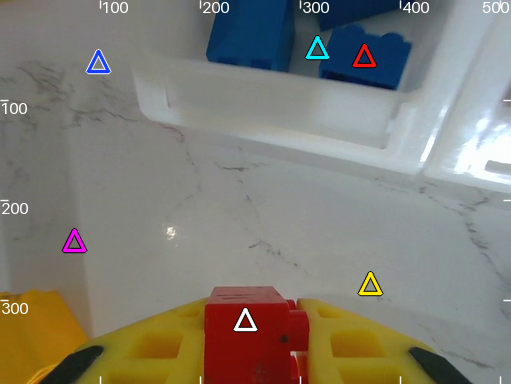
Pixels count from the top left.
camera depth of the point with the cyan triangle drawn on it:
163 millimetres
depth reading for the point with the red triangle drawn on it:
122 millimetres
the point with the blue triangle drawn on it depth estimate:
192 millimetres
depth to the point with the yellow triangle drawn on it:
136 millimetres
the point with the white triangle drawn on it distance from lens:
71 millimetres
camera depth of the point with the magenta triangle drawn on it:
169 millimetres
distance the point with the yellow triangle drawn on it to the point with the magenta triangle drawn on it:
152 millimetres
